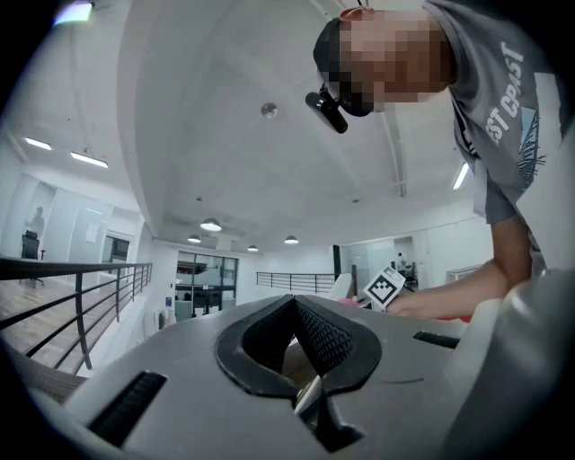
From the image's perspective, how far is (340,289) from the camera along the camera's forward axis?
388.3 cm

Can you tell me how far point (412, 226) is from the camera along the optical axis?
149.55 inches

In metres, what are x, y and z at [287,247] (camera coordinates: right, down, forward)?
(-0.122, 1.040, 7.407)

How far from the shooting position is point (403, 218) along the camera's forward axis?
4.007 metres

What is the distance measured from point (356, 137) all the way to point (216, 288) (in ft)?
30.034

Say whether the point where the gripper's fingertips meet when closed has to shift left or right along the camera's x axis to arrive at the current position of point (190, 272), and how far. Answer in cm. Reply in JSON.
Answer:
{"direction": "left", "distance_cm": 541.6}

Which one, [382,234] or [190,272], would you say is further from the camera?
[190,272]

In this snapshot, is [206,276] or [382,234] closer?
[382,234]

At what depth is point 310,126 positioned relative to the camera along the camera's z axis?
2.211 meters

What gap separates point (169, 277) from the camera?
16.907 feet

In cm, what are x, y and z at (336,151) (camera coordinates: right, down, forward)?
(105.0, -175.9, 276.1)

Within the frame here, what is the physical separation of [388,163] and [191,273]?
9.556 meters

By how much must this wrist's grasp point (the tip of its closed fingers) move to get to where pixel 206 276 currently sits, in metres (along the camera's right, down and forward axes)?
(-4.786, 2.665, 6.687)

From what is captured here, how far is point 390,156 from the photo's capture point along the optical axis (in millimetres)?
2712

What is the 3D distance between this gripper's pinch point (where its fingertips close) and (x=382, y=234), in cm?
549.5

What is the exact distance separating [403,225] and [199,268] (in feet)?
32.073

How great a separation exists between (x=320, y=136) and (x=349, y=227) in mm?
3748

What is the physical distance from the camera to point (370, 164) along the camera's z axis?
303.1cm

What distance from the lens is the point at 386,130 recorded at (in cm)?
208.2

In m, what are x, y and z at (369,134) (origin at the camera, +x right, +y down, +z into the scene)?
(1.658, -1.973, 2.263)

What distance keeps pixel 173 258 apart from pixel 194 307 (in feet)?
9.454

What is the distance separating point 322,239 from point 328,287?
2.157 metres

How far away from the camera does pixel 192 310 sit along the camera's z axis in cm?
572.0
